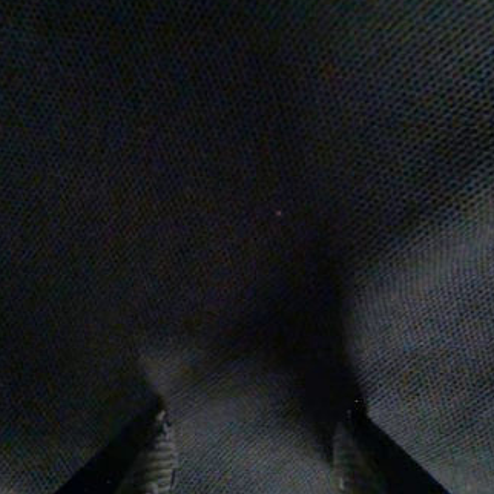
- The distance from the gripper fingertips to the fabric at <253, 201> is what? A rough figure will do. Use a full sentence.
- The fabric at <253, 201> is located 0.05 m from the end effector's fingertips.
